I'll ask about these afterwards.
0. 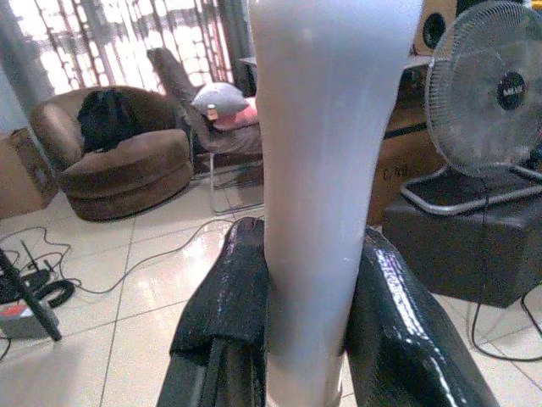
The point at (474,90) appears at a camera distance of 83.8cm.
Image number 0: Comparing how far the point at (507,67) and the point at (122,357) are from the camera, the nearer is the point at (507,67).
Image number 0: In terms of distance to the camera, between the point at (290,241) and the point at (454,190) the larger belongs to the point at (454,190).
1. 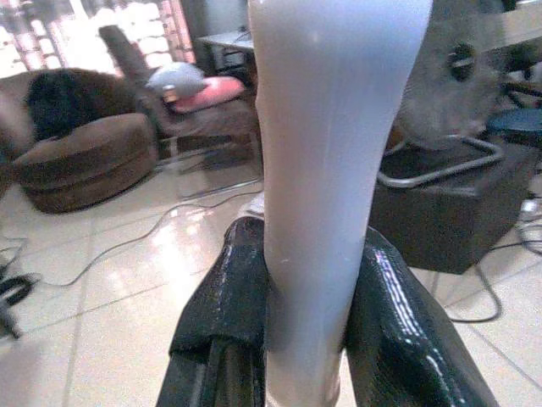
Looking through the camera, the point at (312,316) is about 7.0cm away.
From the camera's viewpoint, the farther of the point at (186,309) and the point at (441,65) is the point at (441,65).
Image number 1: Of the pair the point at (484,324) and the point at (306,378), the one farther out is the point at (484,324).
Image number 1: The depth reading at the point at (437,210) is 94.3cm.
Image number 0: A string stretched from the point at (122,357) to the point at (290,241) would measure 115.9cm.
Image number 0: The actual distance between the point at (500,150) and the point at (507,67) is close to 20.5cm.
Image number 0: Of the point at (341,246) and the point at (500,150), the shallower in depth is the point at (341,246).
